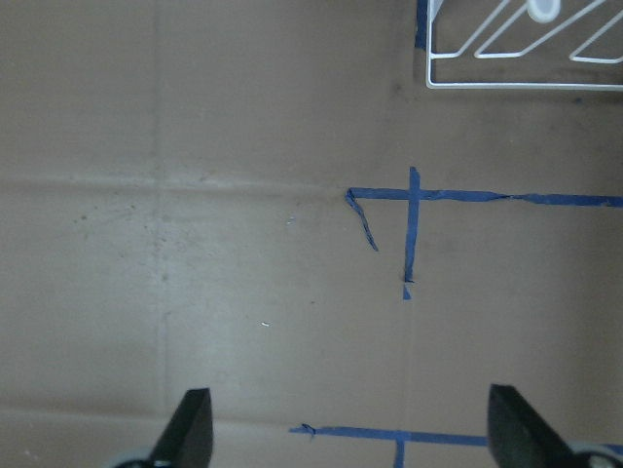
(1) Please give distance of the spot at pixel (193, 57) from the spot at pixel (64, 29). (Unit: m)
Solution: 0.132 m
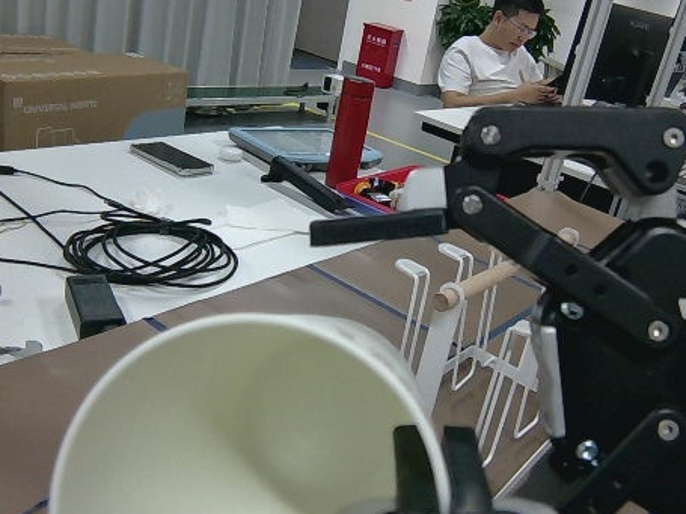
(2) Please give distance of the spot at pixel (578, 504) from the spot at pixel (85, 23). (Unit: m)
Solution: 4.017 m
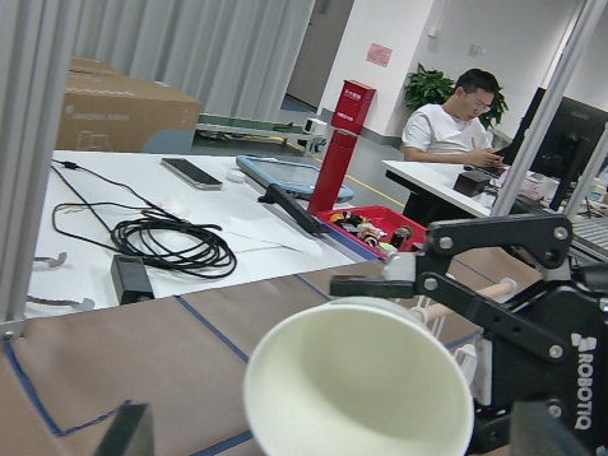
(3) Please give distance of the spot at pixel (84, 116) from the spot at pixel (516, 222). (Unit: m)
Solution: 2.889 m
